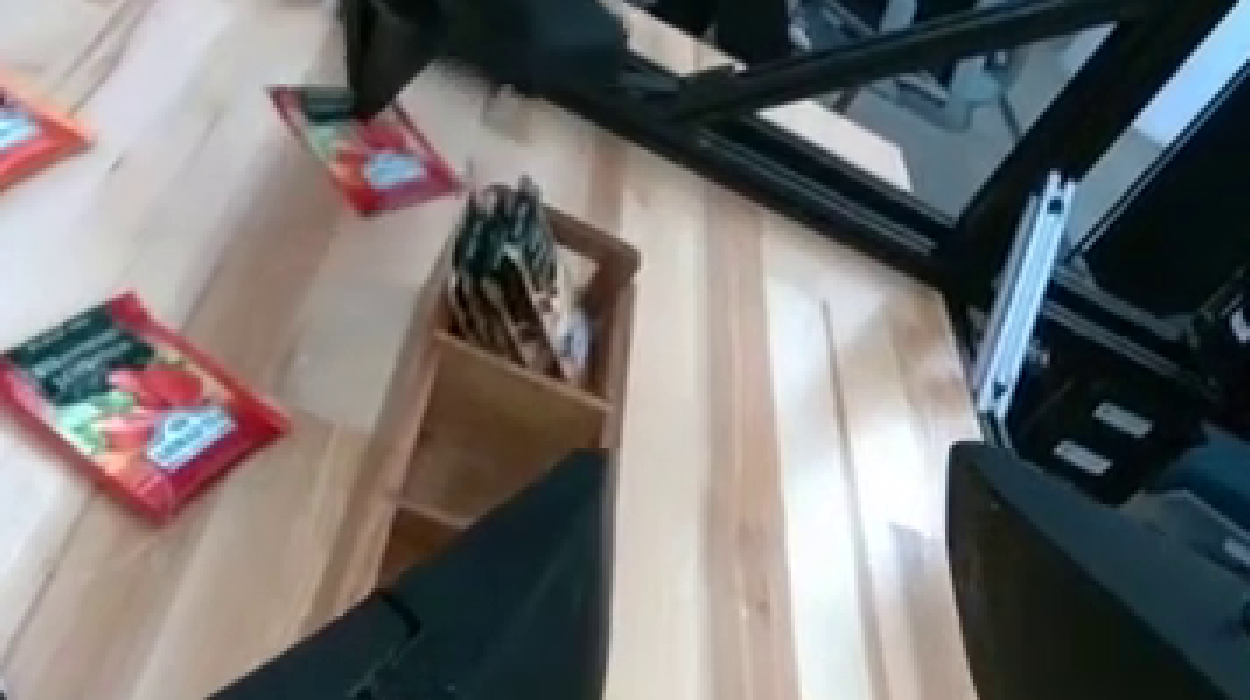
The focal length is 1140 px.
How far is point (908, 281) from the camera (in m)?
0.729
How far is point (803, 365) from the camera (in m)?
0.597
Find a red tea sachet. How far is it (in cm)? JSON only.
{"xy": [145, 414], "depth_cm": 36.4}
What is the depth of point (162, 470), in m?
0.353
